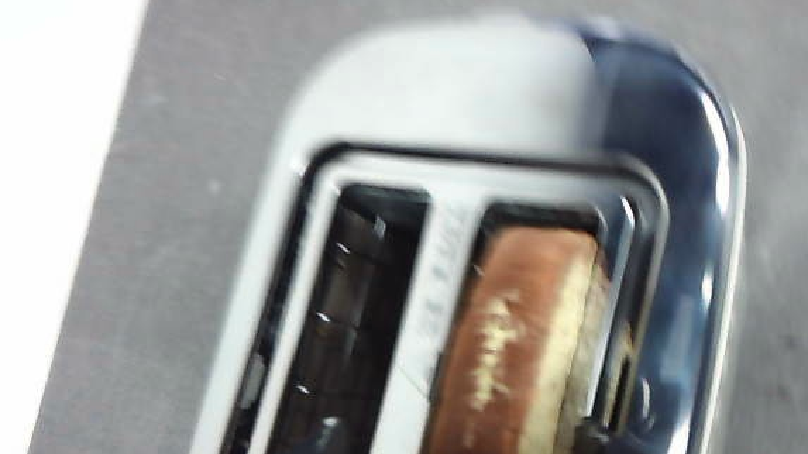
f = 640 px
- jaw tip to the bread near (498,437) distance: 1.1 centimeters
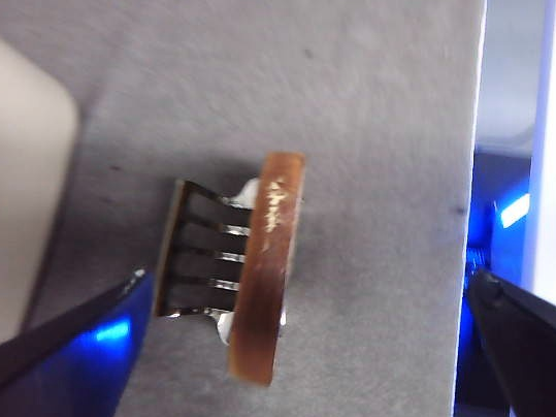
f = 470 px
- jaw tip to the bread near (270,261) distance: 5.2 centimeters
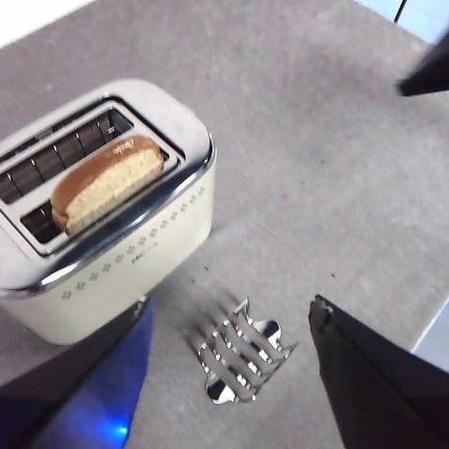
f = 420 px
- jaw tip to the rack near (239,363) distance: 38.6 centimeters
